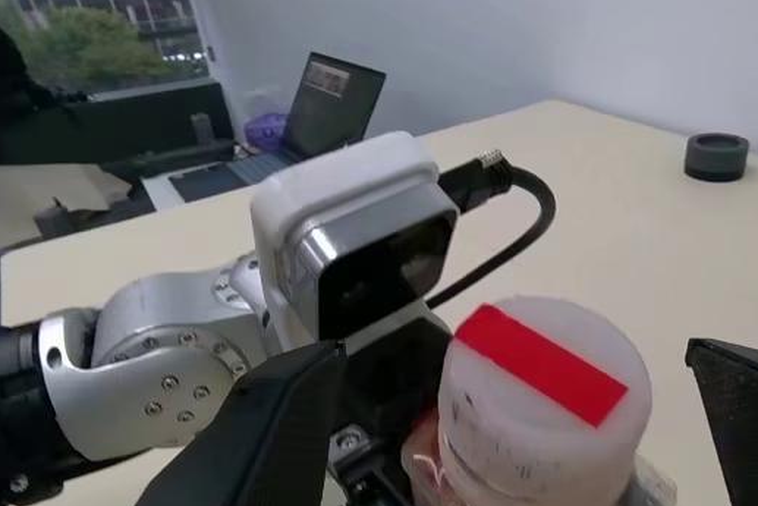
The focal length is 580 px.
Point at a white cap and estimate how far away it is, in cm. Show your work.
Position in the image: (543, 470)
Endpoints: (442, 383), (637, 445)
Size in pixels = sqrt((637 - 442)^2 + (445 - 383)^2) = 205 px
Actual size ≈ 3.6 cm
Depth = focal length * actual size / size in pixels = 580 * 3.6 / 205 = 10.2 cm
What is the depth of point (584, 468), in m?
0.098
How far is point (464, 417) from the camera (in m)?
0.104
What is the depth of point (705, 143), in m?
0.623
